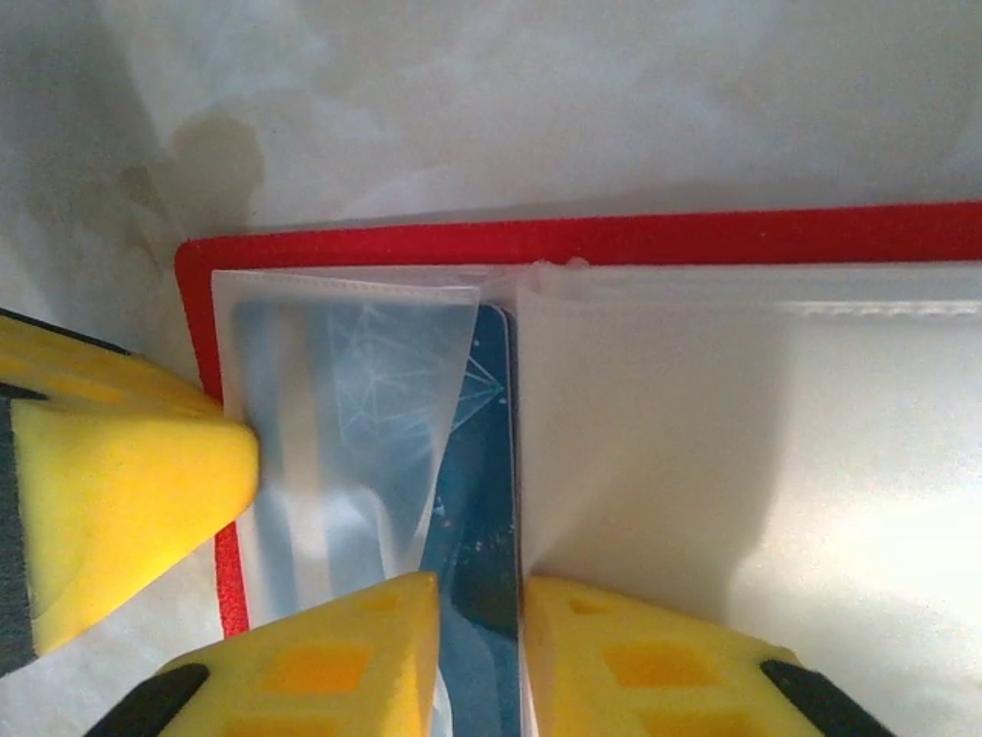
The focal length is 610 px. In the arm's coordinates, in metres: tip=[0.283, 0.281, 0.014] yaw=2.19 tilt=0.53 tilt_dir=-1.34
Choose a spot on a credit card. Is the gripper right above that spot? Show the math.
Credit card: pixel (484, 507)
Spot straight below the gripper: (495, 602)
Error right in the image ≈ -0.002 m
Error up in the image ≈ 0.015 m
Image right, in the arm's axes = (cos(yaw), sin(yaw)) = (cos(2.19), sin(2.19)) = (-0.580, 0.814)
Image up, in the arm's axes = (-sin(yaw), cos(yaw)) = (-0.814, -0.580)
Move = error right * image right + error up * image up = -0.002 * (-0.580, 0.814) + 0.015 * (-0.814, -0.580) = (-0.011, -0.010) m
New position = tip + move = (0.283, 0.281) + (-0.011, -0.010) = (0.272, 0.271) m
Length of the move = sqrt((-0.011)^2 + (-0.010)^2) = 0.015 m
Lined up (within 0.02 m)? 0.015 < 0.02, so yes
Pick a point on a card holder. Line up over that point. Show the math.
Card holder: pixel (614, 238)
Spot straight below the gripper: (495, 602)
Error right in the image ≈ 0.015 m
Error up in the image ≈ 0.054 m
Image right, in the arm's axes = (cos(yaw), sin(yaw)) = (cos(2.19), sin(2.19)) = (-0.580, 0.814)
Image up, in the arm's axes = (-sin(yaw), cos(yaw)) = (-0.814, -0.580)
Move = error right * image right + error up * image up = 0.015 * (-0.580, 0.814) + 0.054 * (-0.814, -0.580) = (-0.053, -0.019) m
New position = tip + move = (0.283, 0.281) + (-0.053, -0.019) = (0.230, 0.262) m
Length of the move = sqrt((-0.053)^2 + (-0.019)^2) = 0.056 m
Lined up to begin with (within 0.02 m)? 0.056 >= 0.02, so no
